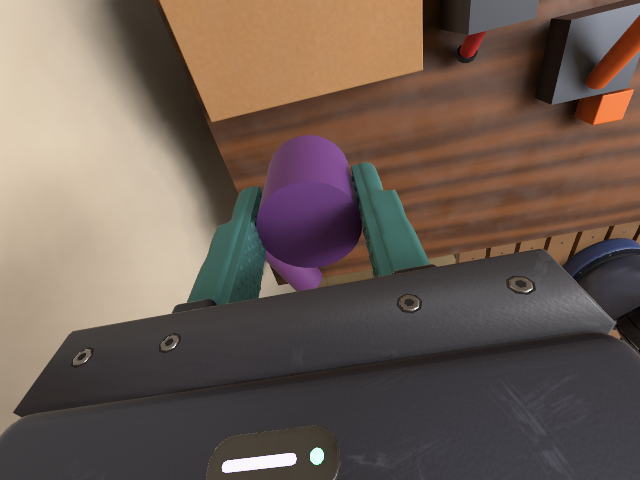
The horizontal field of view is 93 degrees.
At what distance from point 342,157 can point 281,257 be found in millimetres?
58

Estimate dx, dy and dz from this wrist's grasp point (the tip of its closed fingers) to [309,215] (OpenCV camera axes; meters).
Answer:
(0.001, 0.013, -0.029)

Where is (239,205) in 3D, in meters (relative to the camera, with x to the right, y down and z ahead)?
(-0.035, -0.015, 0.134)

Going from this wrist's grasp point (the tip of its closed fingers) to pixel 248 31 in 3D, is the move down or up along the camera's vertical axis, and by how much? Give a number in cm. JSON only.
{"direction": "up", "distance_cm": 21.4}

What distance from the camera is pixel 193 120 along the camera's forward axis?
2.410 ft

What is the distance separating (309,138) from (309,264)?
2.43 inches

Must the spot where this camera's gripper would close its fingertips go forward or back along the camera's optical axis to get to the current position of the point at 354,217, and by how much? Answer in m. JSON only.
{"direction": "back", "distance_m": 0.027}

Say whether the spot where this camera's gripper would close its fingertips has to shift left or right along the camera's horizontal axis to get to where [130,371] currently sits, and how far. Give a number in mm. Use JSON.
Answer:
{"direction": "left", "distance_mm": 33}

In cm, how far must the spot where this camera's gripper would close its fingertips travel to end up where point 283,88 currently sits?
29.2

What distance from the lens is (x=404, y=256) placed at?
87 mm

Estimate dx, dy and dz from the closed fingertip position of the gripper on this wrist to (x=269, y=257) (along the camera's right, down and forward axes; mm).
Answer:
(-90, 56, 429)

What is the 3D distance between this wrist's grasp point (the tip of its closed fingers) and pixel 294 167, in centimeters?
2.7

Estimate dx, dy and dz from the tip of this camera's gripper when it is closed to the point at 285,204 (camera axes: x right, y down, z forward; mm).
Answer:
(-8, 9, -32)

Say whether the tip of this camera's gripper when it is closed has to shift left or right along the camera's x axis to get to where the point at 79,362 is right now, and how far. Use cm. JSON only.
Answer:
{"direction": "left", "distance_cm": 4.6}

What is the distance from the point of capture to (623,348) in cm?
4.5

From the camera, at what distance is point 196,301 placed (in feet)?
0.286

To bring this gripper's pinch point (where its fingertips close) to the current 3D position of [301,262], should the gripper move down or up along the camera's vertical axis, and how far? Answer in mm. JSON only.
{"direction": "down", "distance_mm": 33}

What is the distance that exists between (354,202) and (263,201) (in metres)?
0.036

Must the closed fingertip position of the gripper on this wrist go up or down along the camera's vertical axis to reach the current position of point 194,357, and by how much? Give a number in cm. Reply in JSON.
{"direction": "down", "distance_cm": 4.6}

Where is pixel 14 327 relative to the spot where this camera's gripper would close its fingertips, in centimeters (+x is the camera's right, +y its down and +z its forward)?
(-27.6, 10.4, 13.1)
